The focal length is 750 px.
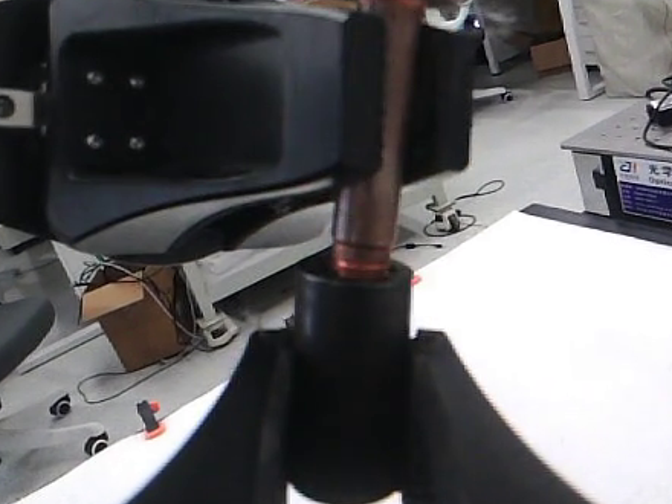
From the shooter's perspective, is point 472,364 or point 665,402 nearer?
point 665,402

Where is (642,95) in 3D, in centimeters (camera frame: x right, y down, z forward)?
(146.4, -74.8, 349.3)

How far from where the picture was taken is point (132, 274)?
2612mm

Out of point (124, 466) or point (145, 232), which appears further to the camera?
point (124, 466)

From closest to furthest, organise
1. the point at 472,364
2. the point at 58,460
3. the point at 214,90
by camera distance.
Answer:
the point at 214,90
the point at 472,364
the point at 58,460

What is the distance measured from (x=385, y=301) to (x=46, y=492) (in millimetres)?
655

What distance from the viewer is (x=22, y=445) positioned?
2342 millimetres

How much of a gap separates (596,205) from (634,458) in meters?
0.466

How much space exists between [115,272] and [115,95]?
2.672 meters

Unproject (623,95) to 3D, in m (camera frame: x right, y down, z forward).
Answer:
(1.406, -0.763, 3.566)

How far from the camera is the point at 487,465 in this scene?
0.082 m

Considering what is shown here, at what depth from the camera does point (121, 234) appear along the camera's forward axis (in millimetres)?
152

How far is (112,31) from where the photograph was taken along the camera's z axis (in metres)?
0.126

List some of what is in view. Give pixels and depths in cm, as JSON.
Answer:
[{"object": "black sleeve", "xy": [350, 365], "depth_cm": 10.4}]

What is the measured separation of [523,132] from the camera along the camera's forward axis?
3.609 metres

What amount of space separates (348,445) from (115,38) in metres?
0.079

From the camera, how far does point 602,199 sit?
87.4 centimetres

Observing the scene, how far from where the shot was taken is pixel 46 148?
0.150 m
